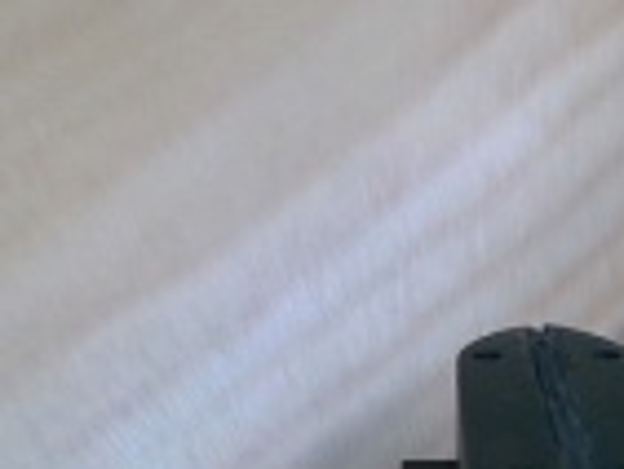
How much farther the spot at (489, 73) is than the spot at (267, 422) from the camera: three centimetres.
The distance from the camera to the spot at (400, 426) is thirteen centimetres.
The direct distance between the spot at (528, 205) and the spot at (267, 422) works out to five centimetres.
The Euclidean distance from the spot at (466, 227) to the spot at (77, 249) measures six centimetres.
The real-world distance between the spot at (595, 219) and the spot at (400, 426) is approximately four centimetres.
